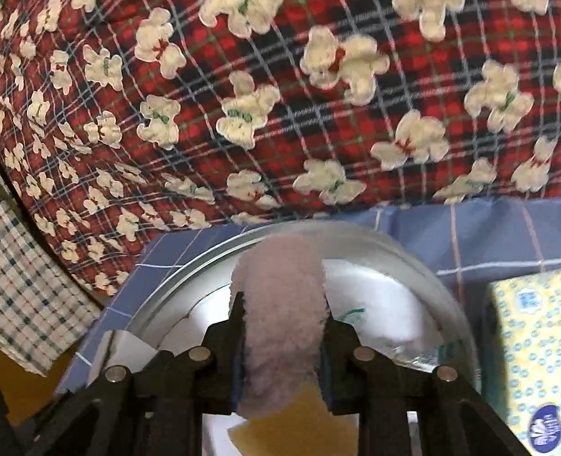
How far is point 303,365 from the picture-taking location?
0.302 feet

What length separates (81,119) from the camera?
0.991ft

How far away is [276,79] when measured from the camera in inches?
8.71

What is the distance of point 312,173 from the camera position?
11.43 inches

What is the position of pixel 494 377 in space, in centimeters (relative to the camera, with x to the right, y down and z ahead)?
(13.1, 9.1, 11.3)

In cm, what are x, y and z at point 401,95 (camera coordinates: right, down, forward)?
(10.4, -11.4, 20.4)

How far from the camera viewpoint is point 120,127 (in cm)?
30.0

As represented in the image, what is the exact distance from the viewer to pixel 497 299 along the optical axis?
13.2 centimetres

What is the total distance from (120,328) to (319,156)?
0.33m

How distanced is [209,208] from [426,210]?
0.965ft

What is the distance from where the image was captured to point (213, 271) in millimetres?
276

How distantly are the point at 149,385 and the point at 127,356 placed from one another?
0.10 metres

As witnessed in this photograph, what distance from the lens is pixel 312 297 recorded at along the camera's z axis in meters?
0.10

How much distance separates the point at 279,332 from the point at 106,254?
2.199ft

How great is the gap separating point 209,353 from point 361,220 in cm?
26.4

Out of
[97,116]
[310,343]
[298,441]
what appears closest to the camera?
[310,343]

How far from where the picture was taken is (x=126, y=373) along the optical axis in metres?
0.06

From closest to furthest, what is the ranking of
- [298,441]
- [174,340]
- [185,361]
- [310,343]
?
1. [185,361]
2. [310,343]
3. [298,441]
4. [174,340]

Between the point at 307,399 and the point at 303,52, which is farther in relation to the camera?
the point at 303,52

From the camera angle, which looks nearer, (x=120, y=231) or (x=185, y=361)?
(x=185, y=361)

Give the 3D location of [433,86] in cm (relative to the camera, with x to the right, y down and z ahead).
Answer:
(13.0, -12.0, 18.9)

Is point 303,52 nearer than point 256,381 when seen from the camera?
No
